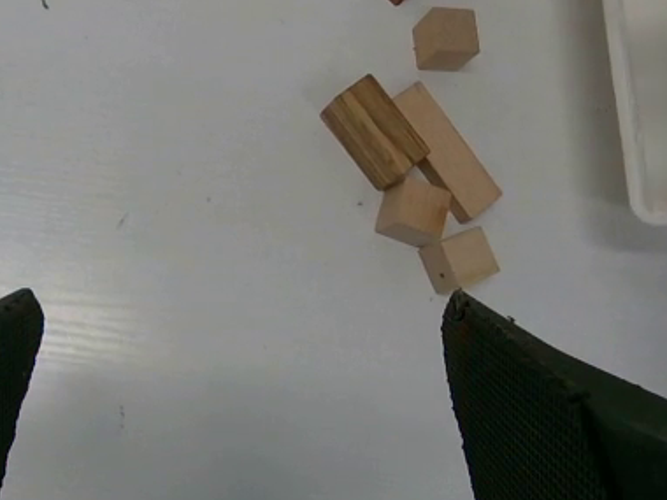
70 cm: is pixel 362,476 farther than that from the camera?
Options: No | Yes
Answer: No
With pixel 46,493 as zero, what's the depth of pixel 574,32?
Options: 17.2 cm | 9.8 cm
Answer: 17.2 cm
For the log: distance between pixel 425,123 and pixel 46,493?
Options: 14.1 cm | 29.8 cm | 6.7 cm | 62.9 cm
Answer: 29.8 cm
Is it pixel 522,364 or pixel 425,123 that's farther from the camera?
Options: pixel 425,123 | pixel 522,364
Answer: pixel 425,123
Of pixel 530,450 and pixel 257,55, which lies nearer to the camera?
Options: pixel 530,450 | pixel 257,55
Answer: pixel 530,450
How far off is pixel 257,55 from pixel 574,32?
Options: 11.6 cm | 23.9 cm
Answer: 23.9 cm
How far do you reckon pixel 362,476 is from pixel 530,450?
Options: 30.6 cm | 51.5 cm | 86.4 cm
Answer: 30.6 cm
